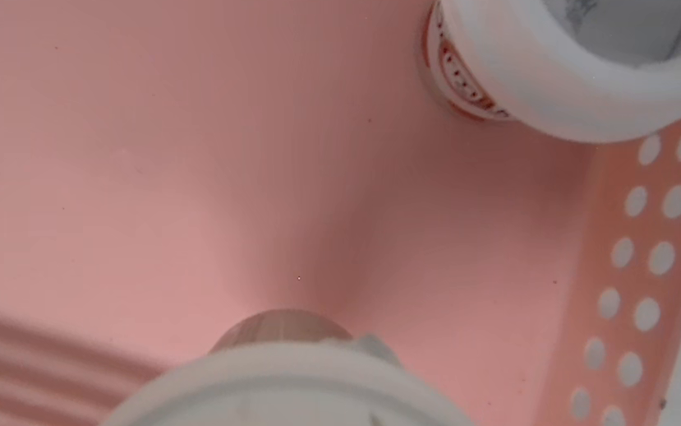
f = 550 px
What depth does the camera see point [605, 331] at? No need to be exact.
18 centimetres.
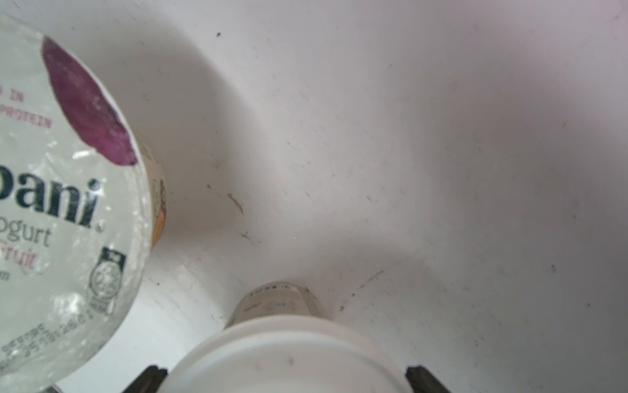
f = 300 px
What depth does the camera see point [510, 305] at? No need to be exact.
15 centimetres.
